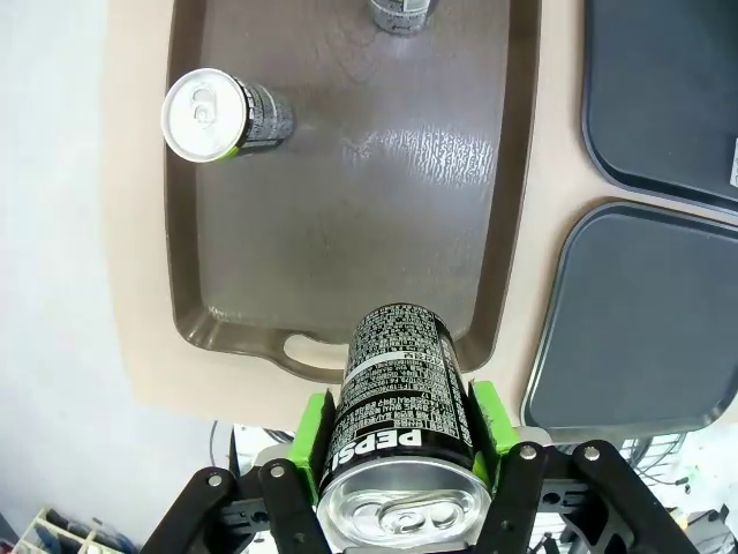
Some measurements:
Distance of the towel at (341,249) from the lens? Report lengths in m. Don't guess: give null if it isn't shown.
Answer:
null
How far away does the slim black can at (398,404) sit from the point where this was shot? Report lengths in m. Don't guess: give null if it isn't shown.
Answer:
0.115
